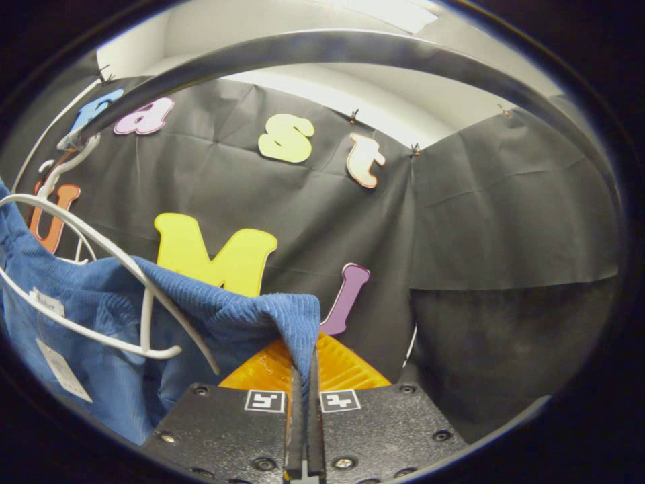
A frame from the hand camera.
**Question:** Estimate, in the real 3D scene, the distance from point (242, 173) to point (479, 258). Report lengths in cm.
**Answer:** 80.0 centimetres

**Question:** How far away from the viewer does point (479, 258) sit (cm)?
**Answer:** 57.3 centimetres

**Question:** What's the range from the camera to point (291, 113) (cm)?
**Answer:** 69.4 centimetres

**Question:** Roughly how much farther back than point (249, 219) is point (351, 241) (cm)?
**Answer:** 16.2 centimetres

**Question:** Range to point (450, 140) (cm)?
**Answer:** 78.6 centimetres

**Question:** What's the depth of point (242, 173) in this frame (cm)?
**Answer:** 56.6 centimetres

